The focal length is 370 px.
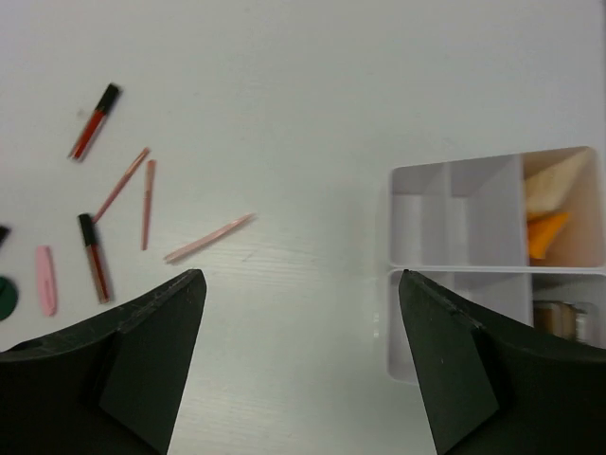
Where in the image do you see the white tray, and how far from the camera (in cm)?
(455,268), 29.7 cm

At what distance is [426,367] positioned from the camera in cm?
11.5

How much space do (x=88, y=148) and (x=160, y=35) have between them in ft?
0.550

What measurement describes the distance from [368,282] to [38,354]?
351 millimetres

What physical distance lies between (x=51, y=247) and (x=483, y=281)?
451 mm

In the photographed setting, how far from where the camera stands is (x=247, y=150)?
0.428 meters

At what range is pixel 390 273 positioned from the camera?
0.319 m

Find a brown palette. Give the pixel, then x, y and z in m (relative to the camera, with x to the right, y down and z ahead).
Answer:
(559,318), at (0.177, 0.063, 0.251)

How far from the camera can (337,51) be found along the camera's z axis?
1.471 ft

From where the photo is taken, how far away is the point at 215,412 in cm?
37.3

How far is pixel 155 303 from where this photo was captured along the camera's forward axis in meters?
0.105

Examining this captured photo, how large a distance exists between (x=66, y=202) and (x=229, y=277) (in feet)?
0.694

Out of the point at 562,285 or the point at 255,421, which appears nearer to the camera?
the point at 562,285

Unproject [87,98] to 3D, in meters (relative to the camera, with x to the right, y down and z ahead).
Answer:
(-0.260, -0.156, 0.452)

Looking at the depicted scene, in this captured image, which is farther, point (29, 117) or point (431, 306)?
point (29, 117)

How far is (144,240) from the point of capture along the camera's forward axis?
1.350 ft

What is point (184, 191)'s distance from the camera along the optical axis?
0.422m

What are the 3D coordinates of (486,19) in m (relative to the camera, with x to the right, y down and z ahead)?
(0.226, -0.250, 0.447)
